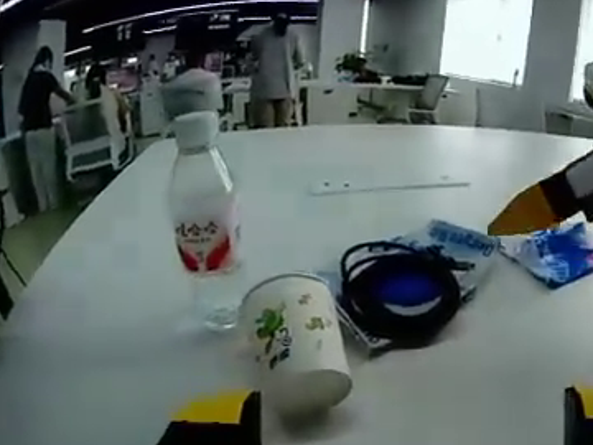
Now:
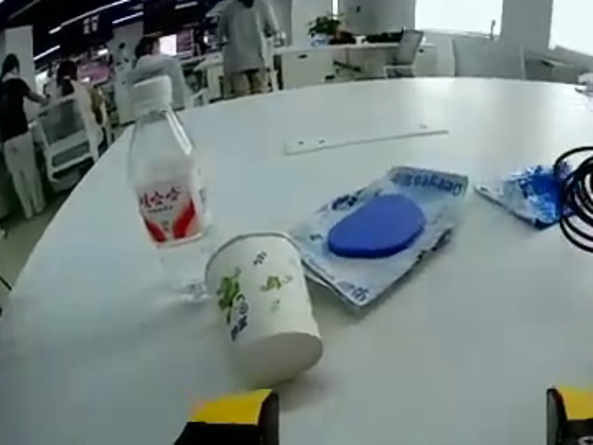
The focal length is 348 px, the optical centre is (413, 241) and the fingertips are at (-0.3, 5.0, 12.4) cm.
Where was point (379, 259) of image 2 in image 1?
[406, 308]
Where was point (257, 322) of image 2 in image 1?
[301, 356]
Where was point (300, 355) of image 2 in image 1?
[332, 391]
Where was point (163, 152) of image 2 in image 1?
[205, 186]
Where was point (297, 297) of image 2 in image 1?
[334, 338]
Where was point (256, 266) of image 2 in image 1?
[301, 305]
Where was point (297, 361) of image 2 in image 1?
[328, 397]
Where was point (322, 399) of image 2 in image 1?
[348, 433]
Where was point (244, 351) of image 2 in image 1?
[284, 382]
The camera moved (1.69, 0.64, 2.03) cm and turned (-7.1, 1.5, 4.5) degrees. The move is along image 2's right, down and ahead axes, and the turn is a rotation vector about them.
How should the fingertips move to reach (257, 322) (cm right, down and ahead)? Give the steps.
In image 1: (301, 356)
Lens distortion: too large to triangulate
Depth ≈ 17.4 cm
Right of the camera ≈ -8.5 cm
Down from the camera ≈ 4.4 cm
From the fingertips = (right, down, depth) − fingertips = (-8.5, 4.4, 17.4) − (-0.3, 5.0, 12.4) = (-8.2, -0.6, 5.0) cm
Between the fingers? no
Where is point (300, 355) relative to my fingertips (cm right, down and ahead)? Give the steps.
In image 1: (332, 391)
Lens distortion: too large to triangulate
Depth ≈ 19.0 cm
Right of the camera ≈ -6.6 cm
Down from the camera ≈ 6.7 cm
From the fingertips = (right, down, depth) − fingertips = (-6.6, 6.7, 19.0) − (-0.3, 5.0, 12.4) = (-6.3, 1.7, 6.6) cm
Between the fingers? no
